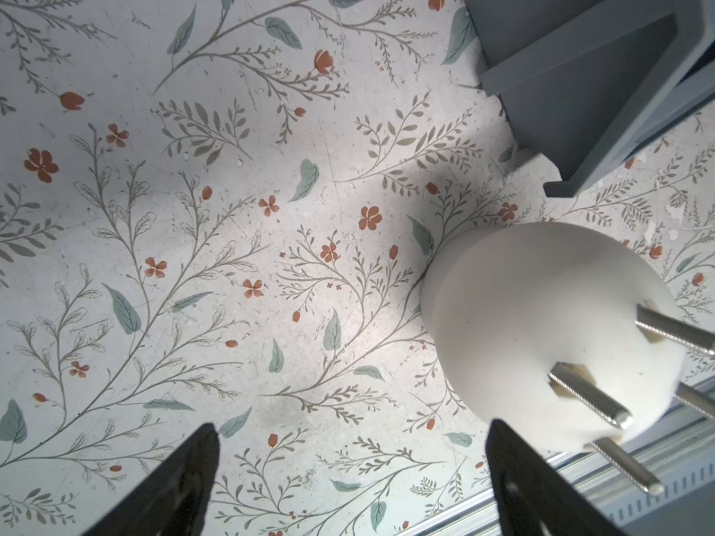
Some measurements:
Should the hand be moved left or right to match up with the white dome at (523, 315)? Right
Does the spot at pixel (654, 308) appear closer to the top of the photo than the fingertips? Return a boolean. True
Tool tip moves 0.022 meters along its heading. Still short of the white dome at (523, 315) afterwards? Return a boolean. True
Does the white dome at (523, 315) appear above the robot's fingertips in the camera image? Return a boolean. True
